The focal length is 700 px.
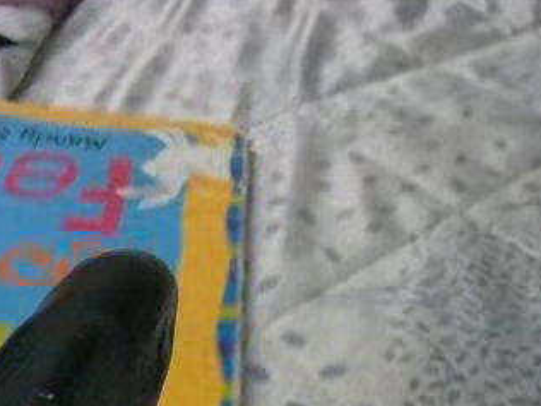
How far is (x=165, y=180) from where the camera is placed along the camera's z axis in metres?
0.26

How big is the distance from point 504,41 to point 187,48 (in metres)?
0.18

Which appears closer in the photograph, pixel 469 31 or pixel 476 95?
pixel 476 95

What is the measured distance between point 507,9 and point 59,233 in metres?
0.33

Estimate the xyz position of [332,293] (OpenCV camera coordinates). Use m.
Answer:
(0.020, 0.030, 0.226)

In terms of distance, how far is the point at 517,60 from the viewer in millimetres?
380

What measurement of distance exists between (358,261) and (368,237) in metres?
0.01

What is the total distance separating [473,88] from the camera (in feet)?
1.15

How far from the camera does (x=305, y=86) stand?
34.4 centimetres

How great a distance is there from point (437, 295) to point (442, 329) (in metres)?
0.02

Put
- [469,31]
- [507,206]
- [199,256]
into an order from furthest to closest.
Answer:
1. [469,31]
2. [507,206]
3. [199,256]

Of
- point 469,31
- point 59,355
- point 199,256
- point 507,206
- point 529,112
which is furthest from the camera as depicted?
point 469,31

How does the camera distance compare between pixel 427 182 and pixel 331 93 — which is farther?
pixel 331 93

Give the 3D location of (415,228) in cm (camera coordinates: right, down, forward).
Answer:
(5.3, 0.9, 25.4)

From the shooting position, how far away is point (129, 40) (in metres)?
0.38

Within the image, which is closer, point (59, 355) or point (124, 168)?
point (59, 355)

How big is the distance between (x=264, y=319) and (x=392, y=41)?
0.747 feet

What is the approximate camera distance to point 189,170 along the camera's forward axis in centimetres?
26.5

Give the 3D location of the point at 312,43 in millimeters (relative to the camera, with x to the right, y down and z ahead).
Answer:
(23, -86, 385)

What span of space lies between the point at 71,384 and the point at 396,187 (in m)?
0.22

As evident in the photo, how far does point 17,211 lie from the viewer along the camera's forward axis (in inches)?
9.20

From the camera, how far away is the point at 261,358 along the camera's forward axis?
0.20m

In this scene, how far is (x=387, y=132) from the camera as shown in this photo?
1.020ft
